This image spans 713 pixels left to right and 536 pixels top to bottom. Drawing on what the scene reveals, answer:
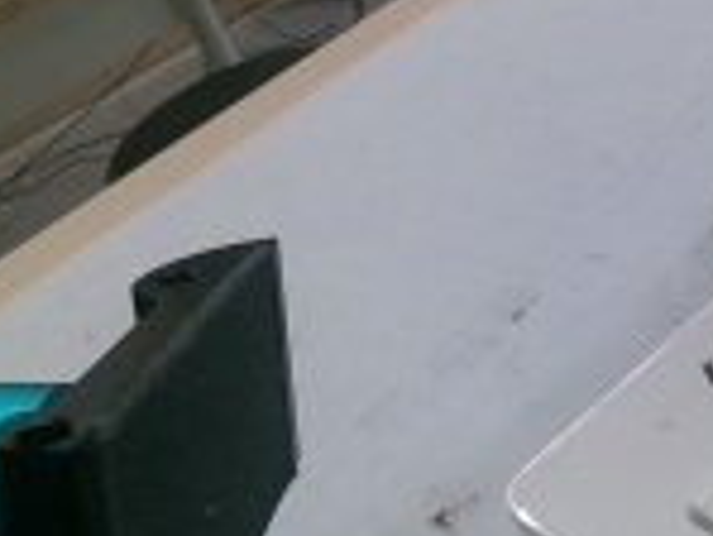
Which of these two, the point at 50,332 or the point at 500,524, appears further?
the point at 50,332

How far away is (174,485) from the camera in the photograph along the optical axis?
81 millimetres

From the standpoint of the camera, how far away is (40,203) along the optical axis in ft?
7.471

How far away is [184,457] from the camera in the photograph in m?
0.083

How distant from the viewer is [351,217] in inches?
15.49

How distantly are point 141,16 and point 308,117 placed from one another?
1550mm

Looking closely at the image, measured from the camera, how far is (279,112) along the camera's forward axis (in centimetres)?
51.2

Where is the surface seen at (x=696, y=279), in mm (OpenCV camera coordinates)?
(99, 3, 290)

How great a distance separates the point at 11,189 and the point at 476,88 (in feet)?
6.852

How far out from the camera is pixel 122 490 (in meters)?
0.074

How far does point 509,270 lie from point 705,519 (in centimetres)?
15.0

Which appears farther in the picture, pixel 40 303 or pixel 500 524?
pixel 40 303

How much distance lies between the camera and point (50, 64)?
73.80 inches

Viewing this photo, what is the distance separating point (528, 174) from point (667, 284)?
9.1cm

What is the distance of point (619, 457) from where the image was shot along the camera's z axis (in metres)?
0.209

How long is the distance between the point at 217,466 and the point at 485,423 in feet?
0.646

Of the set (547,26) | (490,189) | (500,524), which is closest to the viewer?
(500,524)

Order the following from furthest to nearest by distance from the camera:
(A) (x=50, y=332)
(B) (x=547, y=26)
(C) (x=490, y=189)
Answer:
(B) (x=547, y=26), (A) (x=50, y=332), (C) (x=490, y=189)

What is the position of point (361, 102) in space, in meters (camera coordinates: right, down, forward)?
(0.005, -0.073, 0.471)

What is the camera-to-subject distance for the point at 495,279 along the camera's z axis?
1.075 feet

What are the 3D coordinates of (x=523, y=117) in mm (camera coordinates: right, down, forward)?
(67, -59, 406)

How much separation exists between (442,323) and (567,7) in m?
0.223
